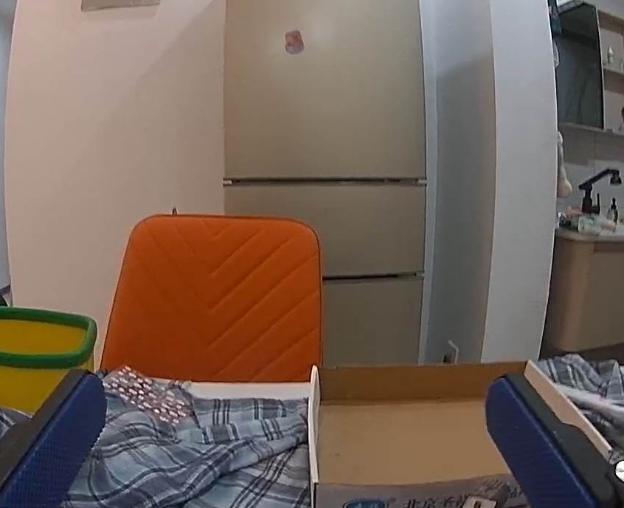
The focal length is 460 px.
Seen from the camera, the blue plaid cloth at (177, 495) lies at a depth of 27 cm.
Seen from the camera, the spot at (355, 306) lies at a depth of 117 cm.
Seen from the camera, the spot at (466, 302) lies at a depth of 146 cm.
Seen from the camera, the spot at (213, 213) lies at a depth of 160 cm.
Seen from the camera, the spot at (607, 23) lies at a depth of 162 cm.
